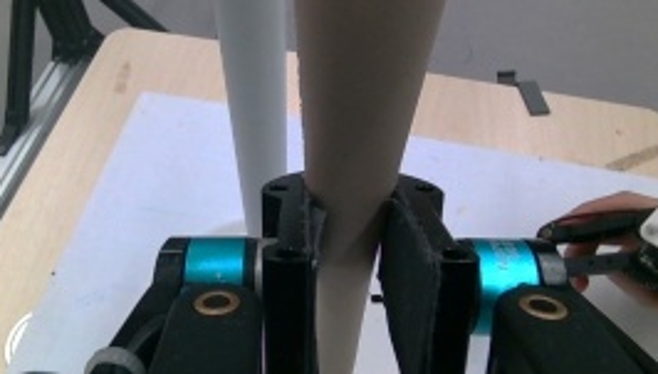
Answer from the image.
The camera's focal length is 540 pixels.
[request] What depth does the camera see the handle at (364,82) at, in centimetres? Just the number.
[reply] 7.7
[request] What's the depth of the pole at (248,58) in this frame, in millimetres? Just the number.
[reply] 141
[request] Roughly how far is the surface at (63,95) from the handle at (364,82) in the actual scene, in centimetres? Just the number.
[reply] 141.0
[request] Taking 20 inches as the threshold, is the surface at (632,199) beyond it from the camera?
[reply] No
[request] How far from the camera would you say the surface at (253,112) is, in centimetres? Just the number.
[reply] 15.9
